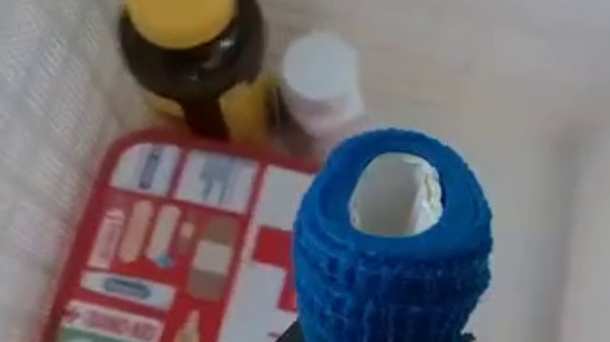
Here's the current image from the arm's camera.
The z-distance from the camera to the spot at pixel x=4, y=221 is 243 mm.
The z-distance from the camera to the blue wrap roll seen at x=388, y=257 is 70 mm.
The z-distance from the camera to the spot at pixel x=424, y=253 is 71 mm.
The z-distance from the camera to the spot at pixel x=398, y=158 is 84 mm.
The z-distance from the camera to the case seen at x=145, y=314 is 264 mm.
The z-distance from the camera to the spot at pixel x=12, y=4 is 235 mm.
